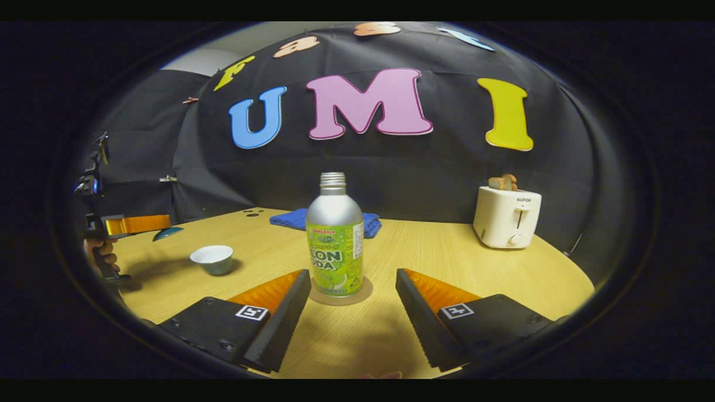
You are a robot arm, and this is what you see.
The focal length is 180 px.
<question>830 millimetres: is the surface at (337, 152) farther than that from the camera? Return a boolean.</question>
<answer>False</answer>
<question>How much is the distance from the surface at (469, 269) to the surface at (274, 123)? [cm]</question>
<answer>Around 74.5 centimetres.</answer>
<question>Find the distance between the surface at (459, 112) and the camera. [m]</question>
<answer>Around 0.364 metres.</answer>
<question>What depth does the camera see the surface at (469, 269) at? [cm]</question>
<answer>Around 24.1 centimetres.</answer>
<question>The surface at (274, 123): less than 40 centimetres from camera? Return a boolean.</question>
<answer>False</answer>
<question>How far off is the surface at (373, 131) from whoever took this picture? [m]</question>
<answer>Around 0.474 metres.</answer>
